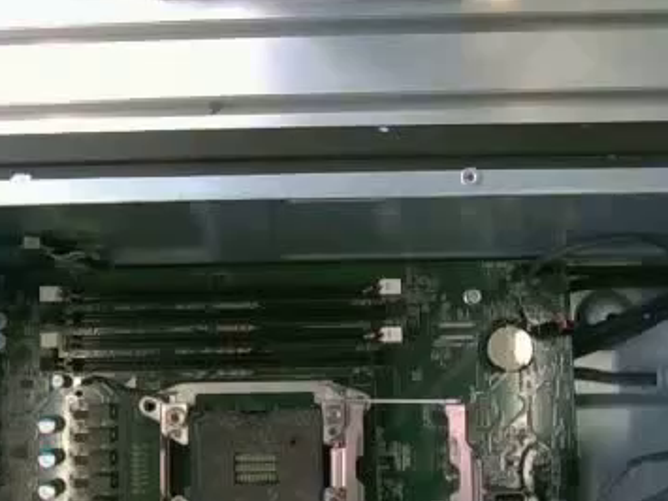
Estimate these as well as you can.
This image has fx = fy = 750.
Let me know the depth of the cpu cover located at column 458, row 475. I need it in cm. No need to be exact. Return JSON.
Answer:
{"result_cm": 33}
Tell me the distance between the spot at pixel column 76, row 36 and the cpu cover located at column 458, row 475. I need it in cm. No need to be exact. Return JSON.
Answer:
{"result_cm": 28}
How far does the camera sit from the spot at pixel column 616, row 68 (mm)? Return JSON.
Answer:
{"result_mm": 397}
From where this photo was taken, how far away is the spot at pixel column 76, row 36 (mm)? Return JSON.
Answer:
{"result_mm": 376}
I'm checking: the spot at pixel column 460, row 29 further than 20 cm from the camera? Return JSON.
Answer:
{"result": true}
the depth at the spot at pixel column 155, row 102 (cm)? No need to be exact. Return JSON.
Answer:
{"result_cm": 37}
